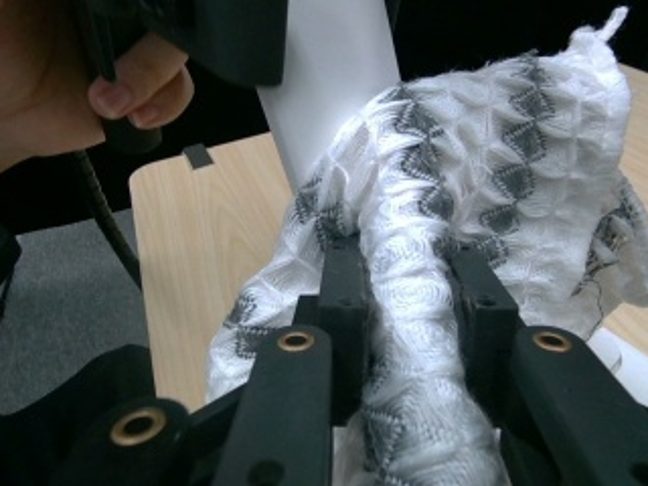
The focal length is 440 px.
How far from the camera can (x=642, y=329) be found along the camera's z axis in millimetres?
241

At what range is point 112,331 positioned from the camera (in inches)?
44.49

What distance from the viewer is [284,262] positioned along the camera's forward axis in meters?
0.099

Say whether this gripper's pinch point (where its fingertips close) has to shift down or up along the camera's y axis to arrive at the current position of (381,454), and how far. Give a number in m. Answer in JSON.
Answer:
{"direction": "down", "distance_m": 0.028}

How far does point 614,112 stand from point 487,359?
7.4cm

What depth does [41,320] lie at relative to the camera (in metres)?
1.181

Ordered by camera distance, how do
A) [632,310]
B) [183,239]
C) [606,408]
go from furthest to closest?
1. [183,239]
2. [632,310]
3. [606,408]

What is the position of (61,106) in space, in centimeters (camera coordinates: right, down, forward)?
(-10.4, -5.5, 18.4)

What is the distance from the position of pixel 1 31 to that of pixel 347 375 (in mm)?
165

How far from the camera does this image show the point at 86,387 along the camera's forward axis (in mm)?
320

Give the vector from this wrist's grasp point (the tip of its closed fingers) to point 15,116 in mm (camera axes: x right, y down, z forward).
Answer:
(-139, -56, 71)

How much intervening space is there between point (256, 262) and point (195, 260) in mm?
46

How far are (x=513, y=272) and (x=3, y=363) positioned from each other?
1294 mm

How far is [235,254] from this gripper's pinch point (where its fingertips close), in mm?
233

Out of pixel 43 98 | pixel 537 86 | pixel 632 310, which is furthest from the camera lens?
pixel 632 310

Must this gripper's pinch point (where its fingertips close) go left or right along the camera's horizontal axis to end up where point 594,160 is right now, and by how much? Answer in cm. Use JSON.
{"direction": "right", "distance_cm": 4.9}

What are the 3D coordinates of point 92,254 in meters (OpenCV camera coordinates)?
(-0.688, 0.033, 1.364)

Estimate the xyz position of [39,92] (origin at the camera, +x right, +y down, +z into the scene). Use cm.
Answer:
(-10.8, -5.7, 17.5)

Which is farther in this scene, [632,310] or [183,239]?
[183,239]

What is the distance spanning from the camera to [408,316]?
3.08 inches

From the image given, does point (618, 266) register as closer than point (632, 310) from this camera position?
Yes

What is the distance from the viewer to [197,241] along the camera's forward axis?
34.6cm

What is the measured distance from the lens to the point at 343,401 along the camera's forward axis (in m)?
0.076

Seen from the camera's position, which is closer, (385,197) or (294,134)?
(385,197)

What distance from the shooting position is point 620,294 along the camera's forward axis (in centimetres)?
12.6

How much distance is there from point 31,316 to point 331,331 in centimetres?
136.8

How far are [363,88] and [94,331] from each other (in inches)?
47.57
